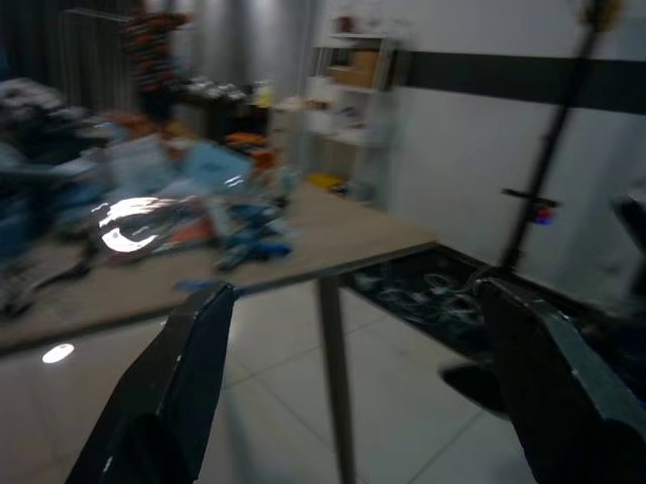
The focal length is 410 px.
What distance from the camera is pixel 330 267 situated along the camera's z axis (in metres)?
0.499

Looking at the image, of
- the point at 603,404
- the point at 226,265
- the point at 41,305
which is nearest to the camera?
the point at 603,404

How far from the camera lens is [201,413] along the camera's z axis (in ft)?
0.265

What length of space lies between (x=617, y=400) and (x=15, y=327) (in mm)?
386

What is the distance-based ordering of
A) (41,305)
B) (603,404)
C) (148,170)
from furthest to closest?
(148,170)
(41,305)
(603,404)

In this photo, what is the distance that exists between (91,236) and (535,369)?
0.482m

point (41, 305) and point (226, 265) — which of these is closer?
point (41, 305)

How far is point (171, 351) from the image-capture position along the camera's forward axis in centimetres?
7.5

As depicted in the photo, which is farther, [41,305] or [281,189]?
[281,189]

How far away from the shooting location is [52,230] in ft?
1.558

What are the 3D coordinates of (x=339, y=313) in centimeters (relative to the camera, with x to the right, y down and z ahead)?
(2.0, 12.5, 70.2)

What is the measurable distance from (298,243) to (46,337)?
0.300m

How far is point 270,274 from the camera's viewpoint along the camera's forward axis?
45.0cm

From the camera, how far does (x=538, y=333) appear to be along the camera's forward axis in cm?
8.1

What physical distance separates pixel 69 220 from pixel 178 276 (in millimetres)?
178

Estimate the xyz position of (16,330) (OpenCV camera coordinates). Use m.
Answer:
(-0.241, 0.070, 0.315)

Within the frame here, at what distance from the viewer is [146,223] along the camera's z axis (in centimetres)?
49.3

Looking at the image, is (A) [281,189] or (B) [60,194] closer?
(B) [60,194]

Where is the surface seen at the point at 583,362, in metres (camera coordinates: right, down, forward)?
(0.045, 0.022, 0.072)

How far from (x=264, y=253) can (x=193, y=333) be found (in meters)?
0.400

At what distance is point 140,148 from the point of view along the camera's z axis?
63.9 centimetres

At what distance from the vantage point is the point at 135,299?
374 millimetres

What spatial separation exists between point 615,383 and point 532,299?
2.9 centimetres
